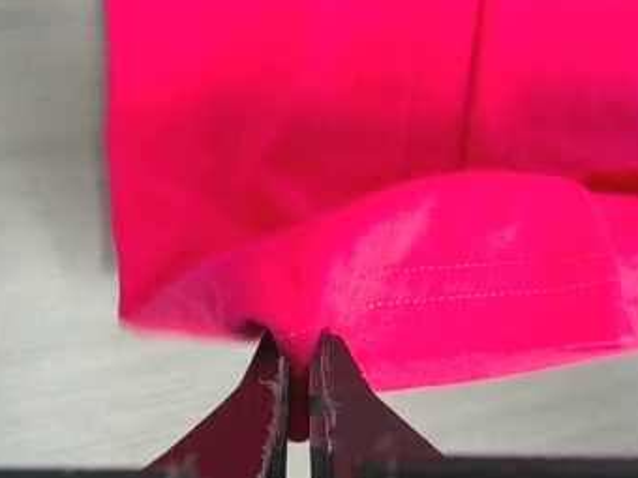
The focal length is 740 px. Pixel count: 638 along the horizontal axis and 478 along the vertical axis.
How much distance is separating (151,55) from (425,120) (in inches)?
3.82

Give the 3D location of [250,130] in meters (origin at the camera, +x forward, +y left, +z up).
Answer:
(0.237, 0.022, 0.035)

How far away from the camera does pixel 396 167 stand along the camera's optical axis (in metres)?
0.26

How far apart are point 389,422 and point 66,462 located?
199 mm

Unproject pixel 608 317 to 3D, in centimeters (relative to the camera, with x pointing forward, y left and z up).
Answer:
(18.6, -7.4, -2.0)

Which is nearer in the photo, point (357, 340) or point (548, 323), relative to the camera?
point (357, 340)

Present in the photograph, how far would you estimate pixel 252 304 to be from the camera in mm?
152

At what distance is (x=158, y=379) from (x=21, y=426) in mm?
48

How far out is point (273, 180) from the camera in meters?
0.24

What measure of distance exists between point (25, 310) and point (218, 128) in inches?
3.39

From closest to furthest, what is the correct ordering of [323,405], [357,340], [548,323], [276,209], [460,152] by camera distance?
[323,405]
[357,340]
[548,323]
[276,209]
[460,152]

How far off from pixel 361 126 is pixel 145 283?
0.291 feet

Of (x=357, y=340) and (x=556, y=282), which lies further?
(x=556, y=282)

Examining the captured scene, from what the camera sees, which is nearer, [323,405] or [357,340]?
[323,405]

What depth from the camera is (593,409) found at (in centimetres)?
35.3

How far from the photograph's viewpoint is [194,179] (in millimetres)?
236

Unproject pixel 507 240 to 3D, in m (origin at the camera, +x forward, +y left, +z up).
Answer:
(0.179, -0.046, -0.001)

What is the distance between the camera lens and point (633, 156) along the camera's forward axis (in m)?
0.31

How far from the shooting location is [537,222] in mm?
183

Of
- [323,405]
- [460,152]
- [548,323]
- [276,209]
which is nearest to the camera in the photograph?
[323,405]

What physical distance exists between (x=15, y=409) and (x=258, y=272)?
0.14 m

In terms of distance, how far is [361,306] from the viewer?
0.16 metres

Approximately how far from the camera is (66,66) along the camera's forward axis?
0.22 m
